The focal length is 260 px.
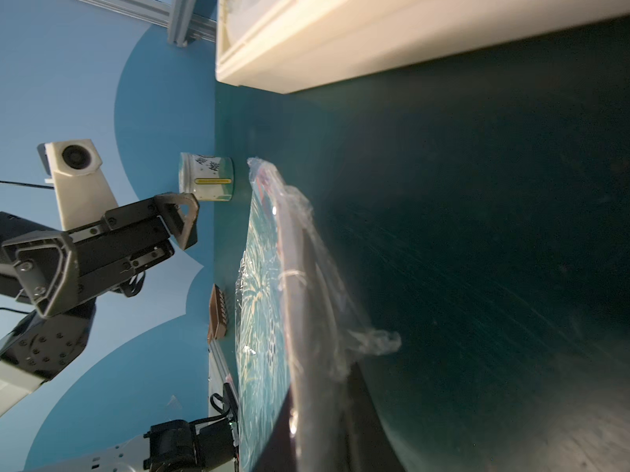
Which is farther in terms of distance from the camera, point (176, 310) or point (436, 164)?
point (176, 310)

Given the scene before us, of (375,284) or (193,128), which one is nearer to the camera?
(375,284)

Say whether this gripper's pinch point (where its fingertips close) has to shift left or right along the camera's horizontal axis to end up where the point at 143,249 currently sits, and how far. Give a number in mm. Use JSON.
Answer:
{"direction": "left", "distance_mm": 178}

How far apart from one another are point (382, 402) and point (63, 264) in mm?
251

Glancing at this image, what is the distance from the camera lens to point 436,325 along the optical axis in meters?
0.152

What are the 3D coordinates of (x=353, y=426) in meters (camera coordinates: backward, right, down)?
(-0.066, 0.010, 0.043)

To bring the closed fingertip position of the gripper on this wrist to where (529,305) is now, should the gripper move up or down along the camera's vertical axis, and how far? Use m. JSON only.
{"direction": "up", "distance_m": 0.020}

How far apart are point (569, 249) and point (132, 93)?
2.533ft

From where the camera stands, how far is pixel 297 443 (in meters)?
0.062

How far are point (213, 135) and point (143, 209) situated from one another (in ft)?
1.510

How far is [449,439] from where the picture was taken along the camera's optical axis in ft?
0.487

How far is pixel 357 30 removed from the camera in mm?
127

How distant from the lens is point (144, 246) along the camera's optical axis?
0.904ft

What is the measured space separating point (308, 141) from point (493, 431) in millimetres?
243

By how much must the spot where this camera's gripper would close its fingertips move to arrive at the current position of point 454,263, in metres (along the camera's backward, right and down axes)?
(-0.045, 0.073, -0.034)

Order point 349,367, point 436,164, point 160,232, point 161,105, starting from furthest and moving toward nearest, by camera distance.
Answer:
point 161,105, point 160,232, point 436,164, point 349,367

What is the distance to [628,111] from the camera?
8.7cm

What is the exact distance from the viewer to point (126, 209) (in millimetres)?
269

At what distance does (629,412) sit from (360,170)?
0.555 feet

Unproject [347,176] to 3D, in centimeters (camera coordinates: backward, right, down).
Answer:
(-21.5, 2.7, -4.6)

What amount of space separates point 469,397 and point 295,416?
0.377ft

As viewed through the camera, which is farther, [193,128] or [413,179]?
[193,128]

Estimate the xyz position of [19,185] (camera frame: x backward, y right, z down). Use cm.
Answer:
(-53.6, -59.2, -9.4)

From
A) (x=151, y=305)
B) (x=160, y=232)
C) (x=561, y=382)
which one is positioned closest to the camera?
(x=561, y=382)

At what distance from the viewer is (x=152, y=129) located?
62.3 cm

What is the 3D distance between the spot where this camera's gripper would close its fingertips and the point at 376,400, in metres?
0.125

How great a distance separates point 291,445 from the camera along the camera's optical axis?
0.062 m
